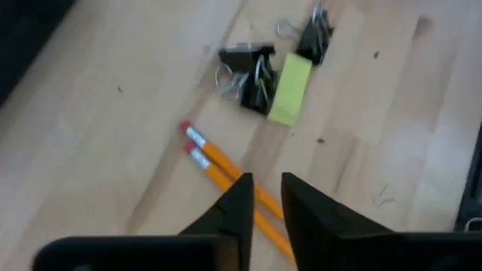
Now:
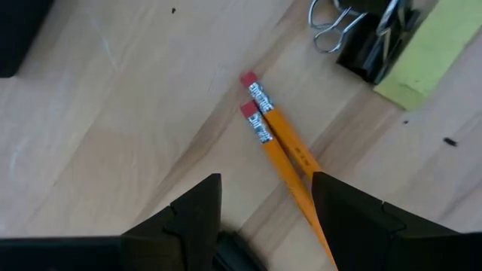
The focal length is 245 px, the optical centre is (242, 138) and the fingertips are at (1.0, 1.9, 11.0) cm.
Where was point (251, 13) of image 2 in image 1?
[176, 85]
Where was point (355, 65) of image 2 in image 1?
[251, 104]
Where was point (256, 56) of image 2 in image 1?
[186, 112]
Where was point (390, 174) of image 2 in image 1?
[296, 169]
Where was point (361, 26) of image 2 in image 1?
[248, 82]
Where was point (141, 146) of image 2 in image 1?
[102, 200]
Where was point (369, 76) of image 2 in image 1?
[262, 110]
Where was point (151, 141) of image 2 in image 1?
[111, 194]
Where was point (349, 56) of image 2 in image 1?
[246, 101]
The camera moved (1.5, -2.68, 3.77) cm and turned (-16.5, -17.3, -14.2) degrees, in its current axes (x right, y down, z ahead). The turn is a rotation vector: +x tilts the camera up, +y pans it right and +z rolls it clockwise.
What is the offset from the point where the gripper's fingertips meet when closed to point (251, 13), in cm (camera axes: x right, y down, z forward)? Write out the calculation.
Same point in image 1: (176, 85)
Lens distortion: small
Corrected for the turn = (176, 85) rotated by (16.5, 17.3, 14.2) degrees = (274, 0)
Shift in x = 274 - 251 = 23 px
Pixels from centre = 274 - 242 = 32 px
Depth = (focal length * move right - pixels from centre * move ahead) / shift = (245 * 1.5 - 32 * 3.77) / 23 = (367.5 - 120.64) / 23 = 246.86 / 23 = 10.7 cm
Right of the camera = (x - centre x) * depth / focal length = (251 - 242) * 10.7 / 245 = 0.4 cm
Down from the camera = (y - centre y) * depth / focal length = (13 - 138) * 10.7 / 245 = -5.5 cm
From the fingertips = (right, down, depth) - fingertips = (0.4, -5.5, 10.7) - (1.0, 1.9, 11.0) = (-0.6, -7.4, -0.3) cm
Between the fingers? no
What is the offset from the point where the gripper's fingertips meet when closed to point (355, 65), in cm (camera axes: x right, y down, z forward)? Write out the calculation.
Same point in image 1: (251, 104)
Lens distortion: small
Corrected for the turn = (251, 104) rotated by (16.5, 17.3, 14.2) degrees = (352, 36)
Shift in y = 36 - 65 = -29 px
Pixels from centre = 36 - 138 = -102 px
Depth = (focal length * move down - pixels from centre * move ahead) / shift = (245 * (-2.68) - (-102) * 3.77) / (-29) = (-656.6 - (-384.54)) / (-29) = -272.06 / (-29) = 9.4 cm
Right of the camera = (x - centre x) * depth / focal length = (355 - 242) * 9.4 / 245 = 4.3 cm
Down from the camera = (y - centre y) * depth / focal length = (65 - 138) * 9.4 / 245 = -2.8 cm
From the fingertips = (right, down, depth) - fingertips = (4.3, -2.8, 9.4) - (1.0, 1.9, 11.0) = (3.3, -4.7, -1.6) cm
Between the fingers? no
